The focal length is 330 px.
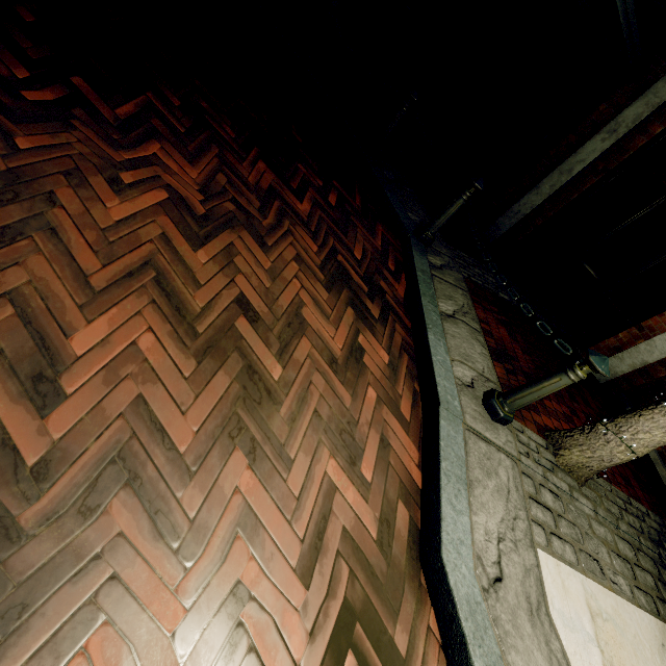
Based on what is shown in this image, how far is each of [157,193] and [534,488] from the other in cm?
352

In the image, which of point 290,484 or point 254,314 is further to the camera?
point 254,314

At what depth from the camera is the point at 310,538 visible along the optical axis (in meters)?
1.58

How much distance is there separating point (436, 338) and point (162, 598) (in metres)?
2.52

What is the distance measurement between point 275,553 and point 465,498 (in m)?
1.25

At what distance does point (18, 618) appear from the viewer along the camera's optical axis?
98 centimetres

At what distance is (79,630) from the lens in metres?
1.04

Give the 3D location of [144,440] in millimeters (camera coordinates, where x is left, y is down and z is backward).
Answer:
(802, 457, -1414)

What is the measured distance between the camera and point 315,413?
6.57 feet

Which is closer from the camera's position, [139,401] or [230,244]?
[139,401]

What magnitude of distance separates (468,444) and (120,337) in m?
2.31

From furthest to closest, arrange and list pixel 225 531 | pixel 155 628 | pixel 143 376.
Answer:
pixel 143 376 > pixel 225 531 > pixel 155 628

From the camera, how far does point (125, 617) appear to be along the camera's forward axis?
1104 mm

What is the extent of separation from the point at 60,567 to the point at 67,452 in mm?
375

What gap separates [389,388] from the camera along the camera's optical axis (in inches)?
99.2

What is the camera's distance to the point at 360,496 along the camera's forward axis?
1861mm

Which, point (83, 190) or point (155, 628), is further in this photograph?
point (83, 190)

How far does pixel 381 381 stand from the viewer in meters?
2.51

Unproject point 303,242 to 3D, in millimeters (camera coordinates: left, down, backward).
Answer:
(261, -792, -2932)

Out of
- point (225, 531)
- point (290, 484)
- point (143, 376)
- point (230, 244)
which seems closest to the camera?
point (225, 531)

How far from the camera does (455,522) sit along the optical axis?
1.92 m

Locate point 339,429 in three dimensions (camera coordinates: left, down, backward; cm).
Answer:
(-4, 59, -204)

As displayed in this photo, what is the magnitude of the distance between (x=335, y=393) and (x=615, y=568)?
2698 millimetres
